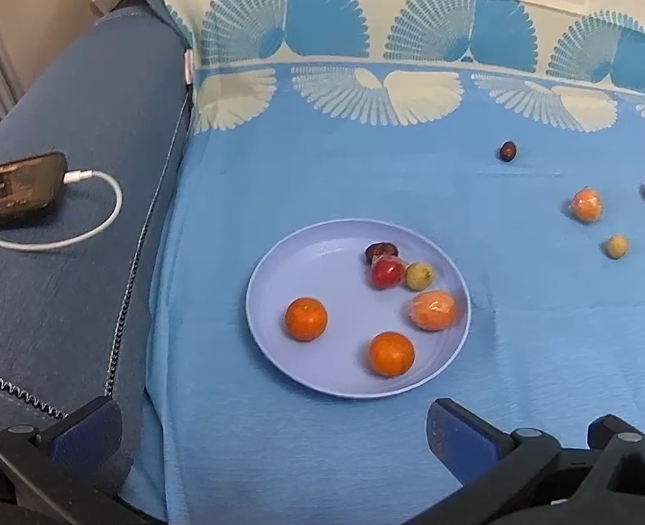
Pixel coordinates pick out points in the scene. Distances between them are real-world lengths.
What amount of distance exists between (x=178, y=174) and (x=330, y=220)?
0.202 metres

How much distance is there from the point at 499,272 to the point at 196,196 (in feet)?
1.131

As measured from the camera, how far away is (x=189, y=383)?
366mm

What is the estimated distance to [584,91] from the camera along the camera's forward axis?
70.8 cm

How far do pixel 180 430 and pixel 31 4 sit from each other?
0.943 meters

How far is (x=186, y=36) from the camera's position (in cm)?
64.3

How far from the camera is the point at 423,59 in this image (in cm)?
70.8

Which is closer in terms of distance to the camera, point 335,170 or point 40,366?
point 40,366

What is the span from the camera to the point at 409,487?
1.025 ft

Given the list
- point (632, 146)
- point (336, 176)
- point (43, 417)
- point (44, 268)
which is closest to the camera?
point (43, 417)

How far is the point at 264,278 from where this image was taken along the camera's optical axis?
0.431 m

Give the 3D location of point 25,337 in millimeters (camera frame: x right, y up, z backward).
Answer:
(-190, -46, -256)

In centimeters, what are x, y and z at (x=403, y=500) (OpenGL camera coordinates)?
(6.2, -17.0, -30.6)

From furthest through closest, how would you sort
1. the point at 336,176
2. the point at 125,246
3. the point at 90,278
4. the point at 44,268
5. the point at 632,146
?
1. the point at 632,146
2. the point at 336,176
3. the point at 125,246
4. the point at 90,278
5. the point at 44,268

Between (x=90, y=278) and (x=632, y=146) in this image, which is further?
(x=632, y=146)

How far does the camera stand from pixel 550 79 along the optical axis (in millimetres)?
722

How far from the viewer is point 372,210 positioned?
521 millimetres

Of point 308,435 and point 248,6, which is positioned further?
point 248,6

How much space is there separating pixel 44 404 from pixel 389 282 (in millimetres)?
307

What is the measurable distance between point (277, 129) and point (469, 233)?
12.10 inches

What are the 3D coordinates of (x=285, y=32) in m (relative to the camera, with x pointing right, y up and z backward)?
(-0.051, 0.357, -0.666)

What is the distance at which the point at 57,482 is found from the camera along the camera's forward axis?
2.63 inches

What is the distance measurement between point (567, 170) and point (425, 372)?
0.383 m
